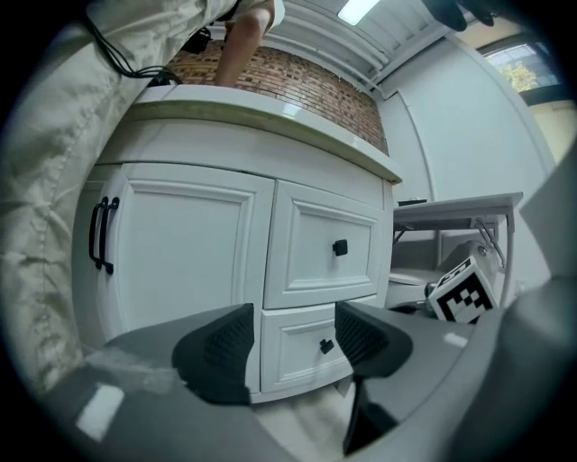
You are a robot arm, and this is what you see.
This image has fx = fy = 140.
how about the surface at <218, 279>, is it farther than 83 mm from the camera yes
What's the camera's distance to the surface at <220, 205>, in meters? 0.192
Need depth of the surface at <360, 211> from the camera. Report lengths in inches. 11.0
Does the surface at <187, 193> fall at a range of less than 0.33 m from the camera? yes
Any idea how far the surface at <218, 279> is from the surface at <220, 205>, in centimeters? 11.3
